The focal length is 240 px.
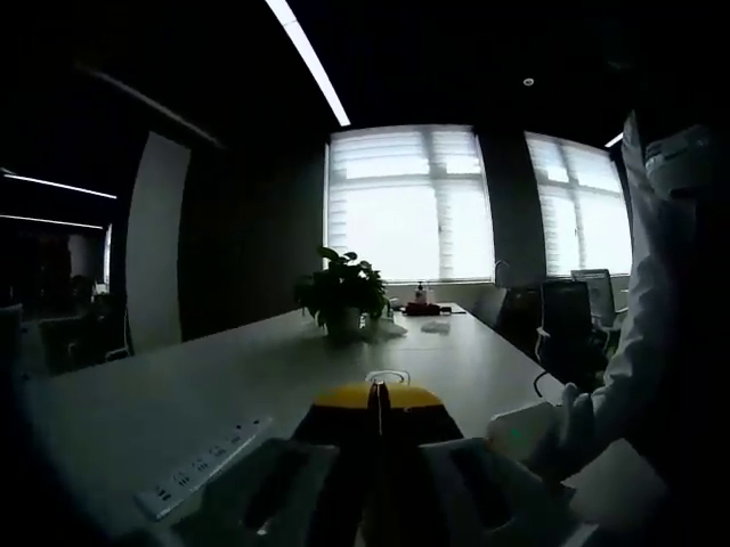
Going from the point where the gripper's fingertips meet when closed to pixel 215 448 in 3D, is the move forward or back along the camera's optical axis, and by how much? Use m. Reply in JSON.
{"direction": "forward", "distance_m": 0.100}

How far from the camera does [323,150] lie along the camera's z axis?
8.112ft

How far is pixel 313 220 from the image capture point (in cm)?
246.4

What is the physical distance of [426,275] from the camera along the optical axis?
2.35 meters

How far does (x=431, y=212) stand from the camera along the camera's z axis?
234.1cm

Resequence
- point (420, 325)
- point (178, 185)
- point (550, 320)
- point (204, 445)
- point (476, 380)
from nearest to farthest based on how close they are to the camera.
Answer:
point (204, 445)
point (476, 380)
point (420, 325)
point (550, 320)
point (178, 185)

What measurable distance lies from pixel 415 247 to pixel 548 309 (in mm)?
1400

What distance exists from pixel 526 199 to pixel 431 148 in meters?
1.19

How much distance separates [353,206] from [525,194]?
1.91 m

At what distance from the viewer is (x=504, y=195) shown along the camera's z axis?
7.035 ft

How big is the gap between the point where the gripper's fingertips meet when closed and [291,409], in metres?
0.36

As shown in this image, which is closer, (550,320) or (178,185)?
(550,320)

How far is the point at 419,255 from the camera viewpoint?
2.36 m

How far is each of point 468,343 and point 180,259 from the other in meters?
3.01

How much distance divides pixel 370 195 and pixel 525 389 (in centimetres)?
235.8

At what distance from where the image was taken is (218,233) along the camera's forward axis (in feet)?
8.24

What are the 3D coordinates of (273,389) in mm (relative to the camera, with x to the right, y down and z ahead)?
(-213, 257, 458)

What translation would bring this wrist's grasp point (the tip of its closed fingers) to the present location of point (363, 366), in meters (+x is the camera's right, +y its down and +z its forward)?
(-0.014, 0.202, 0.495)

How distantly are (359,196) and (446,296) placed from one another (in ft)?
4.50

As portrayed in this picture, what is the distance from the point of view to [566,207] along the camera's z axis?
6.570ft

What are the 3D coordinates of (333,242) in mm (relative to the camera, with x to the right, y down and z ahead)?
(-379, -333, 2530)

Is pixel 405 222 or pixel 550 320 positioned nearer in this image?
pixel 550 320

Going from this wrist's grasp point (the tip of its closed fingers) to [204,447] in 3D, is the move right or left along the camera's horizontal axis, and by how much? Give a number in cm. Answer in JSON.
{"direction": "left", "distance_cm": 24.1}

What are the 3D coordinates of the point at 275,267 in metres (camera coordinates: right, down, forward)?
(-1.035, -0.068, 2.515)

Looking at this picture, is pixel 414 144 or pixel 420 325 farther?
pixel 414 144

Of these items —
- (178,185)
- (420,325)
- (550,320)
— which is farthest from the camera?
(178,185)

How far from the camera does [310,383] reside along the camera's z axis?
50.4 centimetres
